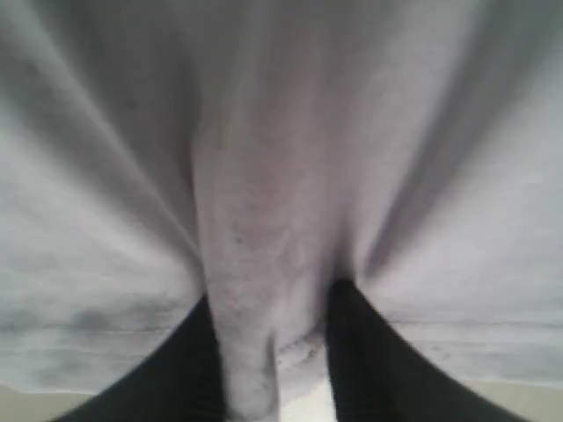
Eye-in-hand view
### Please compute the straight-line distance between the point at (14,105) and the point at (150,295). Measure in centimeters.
About 6.3 centimeters apart.

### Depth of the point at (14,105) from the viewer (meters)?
I'd say 0.088 meters.

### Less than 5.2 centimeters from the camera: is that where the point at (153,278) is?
no

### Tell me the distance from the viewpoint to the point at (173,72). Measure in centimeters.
The camera is 8.9 centimeters from the point at (173,72).

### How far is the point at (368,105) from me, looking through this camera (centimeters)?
Maybe 9.2 centimeters.

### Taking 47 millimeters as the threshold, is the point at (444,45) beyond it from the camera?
yes

